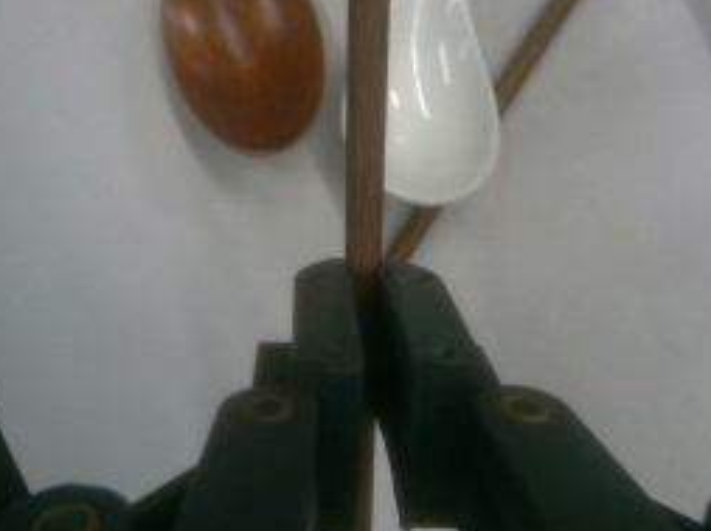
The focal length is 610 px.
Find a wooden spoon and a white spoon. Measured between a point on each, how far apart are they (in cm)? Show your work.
Wooden spoon: at (240, 18), depth ≈ 15.5 cm
White spoon: at (442, 116), depth ≈ 16.3 cm
Gap in the image plane ≈ 5.8 cm
Depth gap = 16.3 − 15.5 = 0.8 cm
Straight-line distance = √(gap in the image plane² + depth gap²) = √(5.8² + 0.8²) = 5.9 cm
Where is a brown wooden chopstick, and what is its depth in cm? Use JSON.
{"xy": [563, 1], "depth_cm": 18.0}
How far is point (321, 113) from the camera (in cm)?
17.5
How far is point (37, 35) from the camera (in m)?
0.170
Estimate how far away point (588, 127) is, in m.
0.182
